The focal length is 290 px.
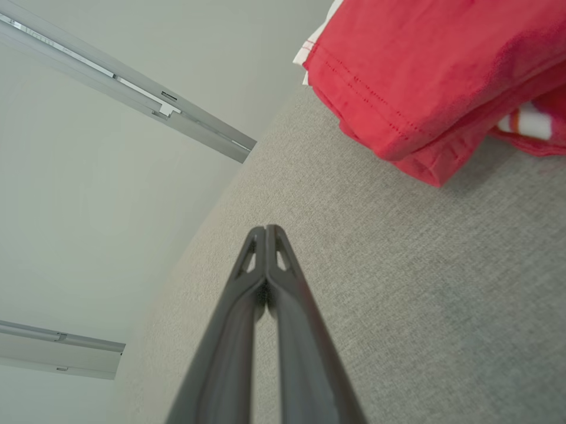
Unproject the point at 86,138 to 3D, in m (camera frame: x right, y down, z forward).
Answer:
(-0.458, -0.173, 0.647)

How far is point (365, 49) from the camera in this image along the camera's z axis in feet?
0.520

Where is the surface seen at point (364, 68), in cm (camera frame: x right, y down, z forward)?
(4.3, -7.5, 15.6)

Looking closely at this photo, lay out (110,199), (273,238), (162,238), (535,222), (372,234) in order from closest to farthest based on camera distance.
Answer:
(273,238) < (535,222) < (372,234) < (110,199) < (162,238)

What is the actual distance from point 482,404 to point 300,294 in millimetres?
100

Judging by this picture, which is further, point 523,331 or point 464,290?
point 464,290

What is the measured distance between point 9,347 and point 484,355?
1.460 metres

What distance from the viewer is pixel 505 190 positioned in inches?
5.34

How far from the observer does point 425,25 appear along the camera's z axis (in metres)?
0.135

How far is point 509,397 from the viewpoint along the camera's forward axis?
0.112 meters

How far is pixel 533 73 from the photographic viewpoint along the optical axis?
0.326 ft

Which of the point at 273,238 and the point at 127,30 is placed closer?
the point at 273,238

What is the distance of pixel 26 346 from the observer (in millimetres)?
997

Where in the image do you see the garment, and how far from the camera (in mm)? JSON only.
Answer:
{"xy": [440, 76], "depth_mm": 117}

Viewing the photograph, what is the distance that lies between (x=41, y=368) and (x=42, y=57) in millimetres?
1075

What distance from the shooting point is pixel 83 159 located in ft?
2.212

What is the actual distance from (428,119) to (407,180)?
65mm

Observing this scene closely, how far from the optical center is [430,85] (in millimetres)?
120
